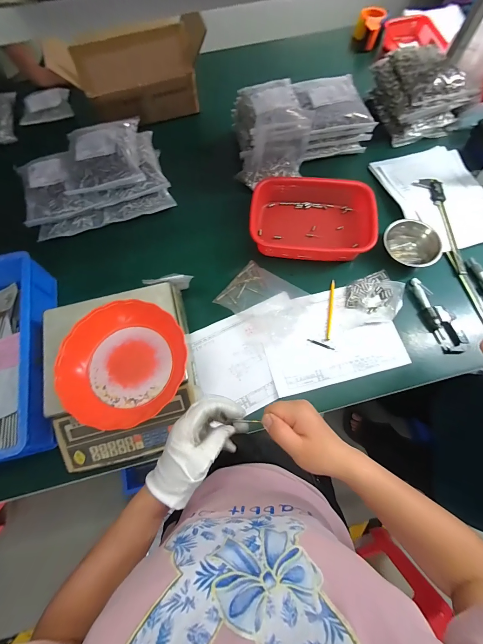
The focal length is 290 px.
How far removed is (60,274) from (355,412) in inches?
45.35

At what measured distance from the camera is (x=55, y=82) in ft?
2.945

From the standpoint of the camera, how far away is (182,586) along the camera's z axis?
0.715ft

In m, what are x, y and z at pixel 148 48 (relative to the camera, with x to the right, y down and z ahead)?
(-0.228, -0.670, 0.705)

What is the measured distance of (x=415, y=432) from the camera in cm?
106.8

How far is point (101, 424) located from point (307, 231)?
1.988 ft

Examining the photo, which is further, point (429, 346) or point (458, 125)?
point (458, 125)

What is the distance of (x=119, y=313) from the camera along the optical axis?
0.503m

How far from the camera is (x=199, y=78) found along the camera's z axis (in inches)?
31.39

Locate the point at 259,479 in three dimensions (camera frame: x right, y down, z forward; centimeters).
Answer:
(2.6, 22.9, 42.0)

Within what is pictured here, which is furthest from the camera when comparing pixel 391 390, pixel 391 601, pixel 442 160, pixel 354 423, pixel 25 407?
pixel 354 423

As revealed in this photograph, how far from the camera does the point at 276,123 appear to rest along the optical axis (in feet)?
2.178

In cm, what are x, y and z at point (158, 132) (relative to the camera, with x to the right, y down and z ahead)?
(-24.8, -56.9, 86.3)

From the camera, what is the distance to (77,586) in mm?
287

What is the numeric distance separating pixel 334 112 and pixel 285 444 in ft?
2.596

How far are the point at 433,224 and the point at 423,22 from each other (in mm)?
700

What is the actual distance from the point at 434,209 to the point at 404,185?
0.096 metres

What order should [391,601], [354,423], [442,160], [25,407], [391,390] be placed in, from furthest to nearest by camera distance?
[354,423], [442,160], [391,390], [25,407], [391,601]

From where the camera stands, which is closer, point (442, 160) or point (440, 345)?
point (440, 345)

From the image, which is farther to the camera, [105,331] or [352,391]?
[352,391]

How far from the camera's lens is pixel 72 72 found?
691 mm

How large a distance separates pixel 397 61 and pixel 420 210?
396 mm

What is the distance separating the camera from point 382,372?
600 mm
